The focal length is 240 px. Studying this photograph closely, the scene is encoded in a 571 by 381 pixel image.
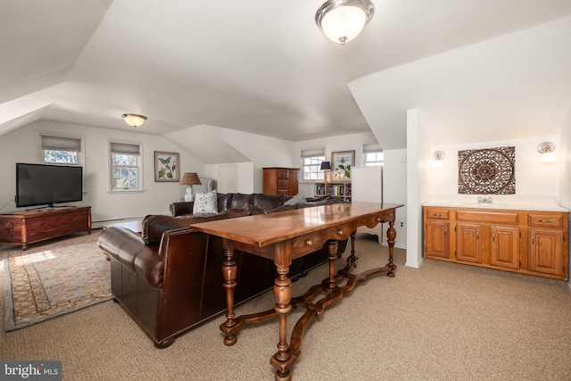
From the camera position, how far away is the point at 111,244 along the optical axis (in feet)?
6.83

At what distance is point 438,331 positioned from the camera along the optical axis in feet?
5.91

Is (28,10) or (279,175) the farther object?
(279,175)

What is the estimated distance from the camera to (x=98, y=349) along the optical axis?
163cm

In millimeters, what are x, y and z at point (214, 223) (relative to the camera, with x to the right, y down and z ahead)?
(-507, 236, 1728)

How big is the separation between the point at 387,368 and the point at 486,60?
290 cm

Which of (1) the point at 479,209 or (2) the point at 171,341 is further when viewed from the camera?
(1) the point at 479,209

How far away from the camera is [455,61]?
2.50 meters

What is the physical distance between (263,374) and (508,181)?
3.98 metres

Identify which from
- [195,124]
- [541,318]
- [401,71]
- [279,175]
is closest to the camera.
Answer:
[541,318]

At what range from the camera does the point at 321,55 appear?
251cm

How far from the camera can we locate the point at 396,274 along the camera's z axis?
9.70 feet

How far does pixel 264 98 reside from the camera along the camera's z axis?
383cm

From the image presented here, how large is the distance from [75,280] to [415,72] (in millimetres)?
4541

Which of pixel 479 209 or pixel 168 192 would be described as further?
pixel 168 192

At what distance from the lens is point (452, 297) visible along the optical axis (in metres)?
2.34

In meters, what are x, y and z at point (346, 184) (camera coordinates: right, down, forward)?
(1.62, -0.17, 6.42)

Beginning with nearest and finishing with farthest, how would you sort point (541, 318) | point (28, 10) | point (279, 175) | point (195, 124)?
point (28, 10)
point (541, 318)
point (195, 124)
point (279, 175)

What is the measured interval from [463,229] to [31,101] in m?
6.66

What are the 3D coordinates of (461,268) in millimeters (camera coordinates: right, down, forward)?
(2287, 1007, 3135)

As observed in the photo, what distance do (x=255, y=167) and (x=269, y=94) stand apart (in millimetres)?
3234

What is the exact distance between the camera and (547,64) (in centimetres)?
230

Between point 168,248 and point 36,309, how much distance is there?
1.69 m
